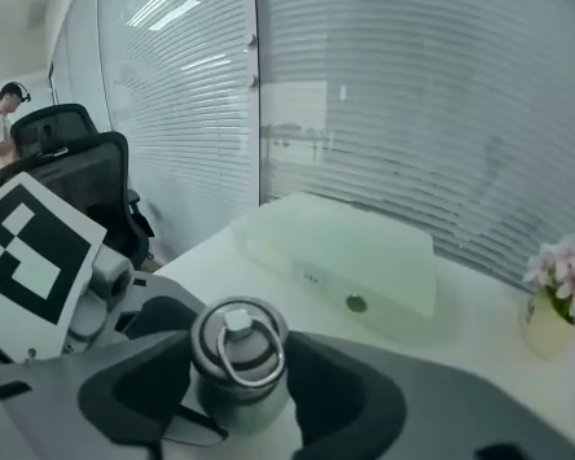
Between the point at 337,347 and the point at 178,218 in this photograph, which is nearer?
the point at 337,347

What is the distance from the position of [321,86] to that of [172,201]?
79.5 cm

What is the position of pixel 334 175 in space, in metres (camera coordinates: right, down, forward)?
(0.114, -0.128, 0.467)

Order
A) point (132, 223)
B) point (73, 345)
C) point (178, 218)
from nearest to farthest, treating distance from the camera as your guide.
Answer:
point (73, 345), point (132, 223), point (178, 218)

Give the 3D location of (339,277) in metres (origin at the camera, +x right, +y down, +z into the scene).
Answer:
(0.067, 0.060, 0.247)

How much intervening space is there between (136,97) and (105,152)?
14.65 inches

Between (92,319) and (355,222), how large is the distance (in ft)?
1.304

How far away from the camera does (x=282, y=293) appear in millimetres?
279

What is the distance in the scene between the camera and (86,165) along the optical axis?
1.367 feet

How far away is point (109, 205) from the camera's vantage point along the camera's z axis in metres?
0.576

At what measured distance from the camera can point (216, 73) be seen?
0.450 m

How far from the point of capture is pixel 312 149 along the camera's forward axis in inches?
18.11

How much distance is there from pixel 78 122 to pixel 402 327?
95.4 cm

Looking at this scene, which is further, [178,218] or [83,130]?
[178,218]

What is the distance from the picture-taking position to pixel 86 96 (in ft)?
2.568

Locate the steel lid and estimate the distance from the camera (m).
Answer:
(238, 349), 0.083 m

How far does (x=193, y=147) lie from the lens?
2.035ft

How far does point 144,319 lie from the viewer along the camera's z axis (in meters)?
0.113
